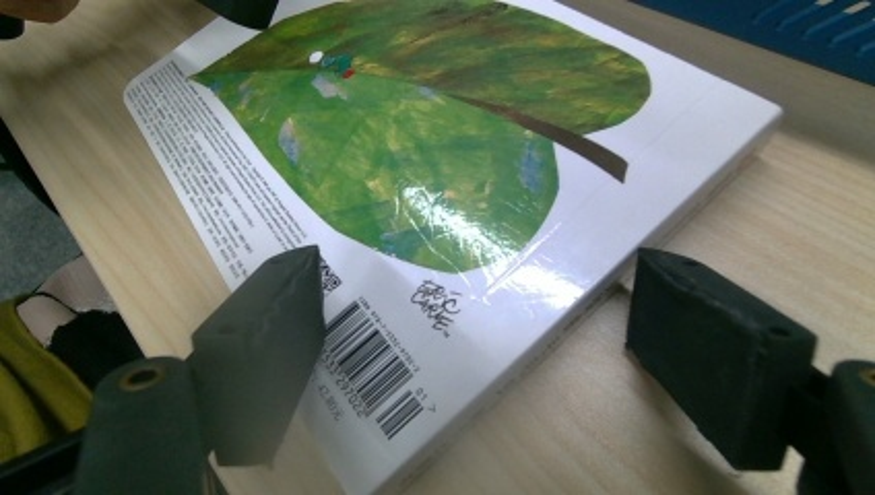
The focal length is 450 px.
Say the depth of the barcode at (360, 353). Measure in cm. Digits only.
9.3
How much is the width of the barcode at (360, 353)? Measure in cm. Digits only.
1.1
